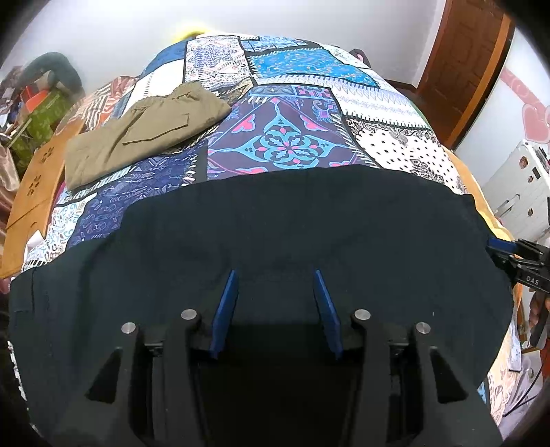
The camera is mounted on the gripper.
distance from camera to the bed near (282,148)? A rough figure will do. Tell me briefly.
About 24 cm from the camera.

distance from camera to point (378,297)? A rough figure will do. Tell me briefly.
About 12 cm from the camera.

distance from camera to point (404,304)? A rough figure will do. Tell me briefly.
About 11 cm from the camera.

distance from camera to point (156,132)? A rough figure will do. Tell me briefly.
About 27 cm from the camera.

